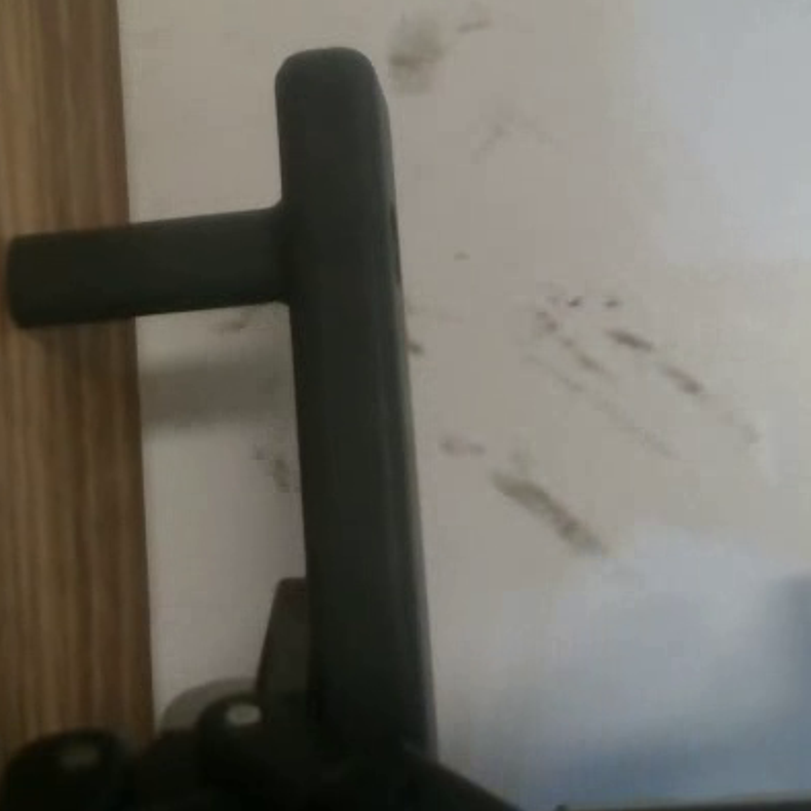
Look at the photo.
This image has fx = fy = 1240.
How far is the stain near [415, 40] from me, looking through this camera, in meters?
~0.242 meters
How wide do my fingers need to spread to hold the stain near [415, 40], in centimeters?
~1.1 centimeters
